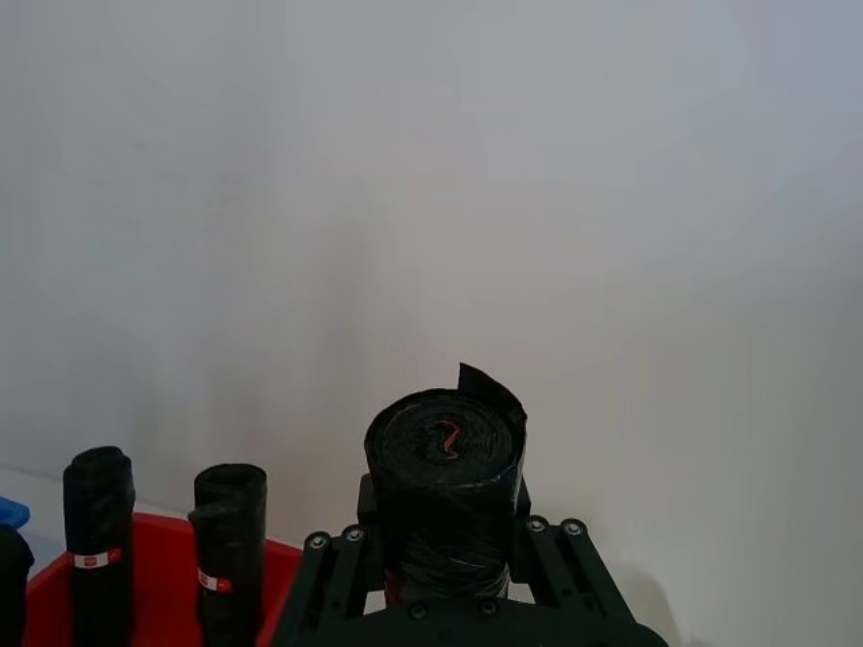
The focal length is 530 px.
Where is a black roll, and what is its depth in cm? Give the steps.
Position in the image: (445, 450)
Opposite edges: (375, 486), (521, 477)
Apparent span = √((521 - 375)² + (486 - 477)²) = 146 px
True span ≈ 3.7 cm
Distance from the camera = focal length · true span / apparent span = 530 · 3.7 / 146 = 13.4 cm
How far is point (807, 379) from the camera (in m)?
0.43
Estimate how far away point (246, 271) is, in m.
0.49
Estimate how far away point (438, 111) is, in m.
0.43
